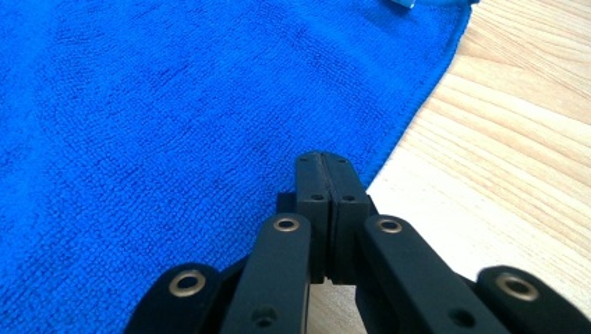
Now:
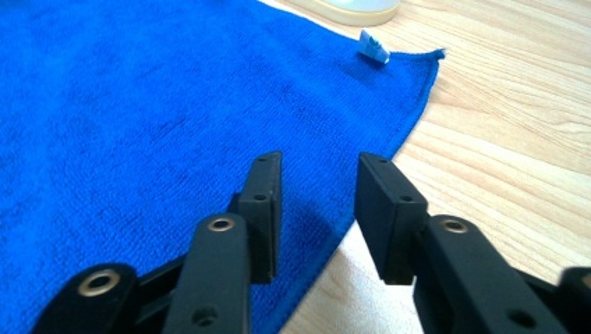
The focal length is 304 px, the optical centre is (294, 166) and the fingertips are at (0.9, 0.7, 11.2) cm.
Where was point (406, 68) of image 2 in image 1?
[433, 14]
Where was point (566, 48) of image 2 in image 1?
out of view
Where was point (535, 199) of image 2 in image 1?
[569, 161]
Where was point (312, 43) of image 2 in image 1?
out of view
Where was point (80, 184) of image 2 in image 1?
[73, 132]
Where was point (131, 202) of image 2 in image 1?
[131, 153]
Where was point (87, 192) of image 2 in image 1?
[81, 141]
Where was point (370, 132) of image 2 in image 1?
[392, 84]
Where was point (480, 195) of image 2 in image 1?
[509, 155]
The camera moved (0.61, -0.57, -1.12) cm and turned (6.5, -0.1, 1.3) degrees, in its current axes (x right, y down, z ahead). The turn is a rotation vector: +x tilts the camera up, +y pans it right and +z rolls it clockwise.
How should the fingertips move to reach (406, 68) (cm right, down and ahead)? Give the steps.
Same point in image 1: (433, 14)
Lens distortion: small
Corrected for the turn = (433, 14) rotated by (-6.5, 0.1, -1.3) degrees = (424, 52)
Disparity in x = 424 − 406 = 18 px
Pixels from centre = 424 − 294 = 130 px
Depth = (focal length × move right − pixels from centre × move ahead) ÷ disparity = (304 × 0.61 − 130 × (-1.12)) ÷ 18 = (185.44 − (-145.6)) ÷ 18 = 331.04 ÷ 18 = 18.4 cm
Right of the camera = (x − centre x) × depth ÷ focal length = (406 − 294) × 18.4 ÷ 304 = 6.8 cm
Down from the camera = (y − centre y) × depth ÷ focal length = (68 − 166) × 18.4 ÷ 304 = -5.9 cm
From the fingertips = (right, down, depth) − fingertips = (6.8, -5.9, 18.4) − (0.9, 0.7, 11.2) = (5.9, -6.6, 7.2) cm
Is that point where the fingertips would close? no
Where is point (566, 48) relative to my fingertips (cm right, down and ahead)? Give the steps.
Same point in image 1: out of view, so can't triangulate
Depth by eye ≈ 21.4 cm
Right of the camera ≈ 19.3 cm
Down from the camera ≈ -8.4 cm
From the fingertips = (right, down, depth) − fingertips = (19.3, -8.4, 21.4) − (0.9, 0.7, 11.2) = (18.4, -9.1, 10.2) cm
Is that point where the fingertips would close? no
